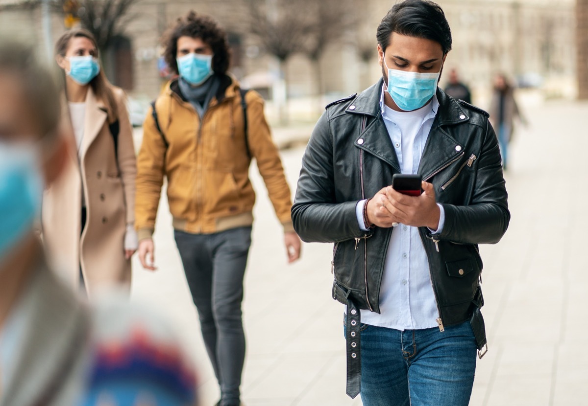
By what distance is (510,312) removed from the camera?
6535 millimetres

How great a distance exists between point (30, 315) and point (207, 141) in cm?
357

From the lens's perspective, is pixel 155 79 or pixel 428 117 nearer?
pixel 428 117

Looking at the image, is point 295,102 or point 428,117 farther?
point 295,102

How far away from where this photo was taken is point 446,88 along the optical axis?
14.9 meters

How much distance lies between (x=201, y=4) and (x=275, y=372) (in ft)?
149

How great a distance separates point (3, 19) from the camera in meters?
1.11

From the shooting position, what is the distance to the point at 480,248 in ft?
30.1

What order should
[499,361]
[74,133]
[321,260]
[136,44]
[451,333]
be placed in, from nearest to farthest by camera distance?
[451,333]
[74,133]
[499,361]
[321,260]
[136,44]

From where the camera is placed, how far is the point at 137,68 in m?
51.4

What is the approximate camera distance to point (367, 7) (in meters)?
45.6

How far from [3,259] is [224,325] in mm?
3554

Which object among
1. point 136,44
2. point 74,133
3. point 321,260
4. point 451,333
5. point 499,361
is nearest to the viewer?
point 451,333

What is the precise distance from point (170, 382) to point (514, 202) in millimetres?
11697

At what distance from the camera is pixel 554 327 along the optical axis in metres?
6.08

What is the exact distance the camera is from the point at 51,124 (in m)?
1.10

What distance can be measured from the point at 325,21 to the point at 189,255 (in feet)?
116

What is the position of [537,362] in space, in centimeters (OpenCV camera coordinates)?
(150, 99, 539)

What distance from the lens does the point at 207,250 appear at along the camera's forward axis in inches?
180

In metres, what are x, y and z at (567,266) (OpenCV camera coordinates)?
(2.51, 0.59, 8.00)

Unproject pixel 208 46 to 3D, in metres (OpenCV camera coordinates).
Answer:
(-0.46, -0.85, 4.73)

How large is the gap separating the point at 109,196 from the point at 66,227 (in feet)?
1.07
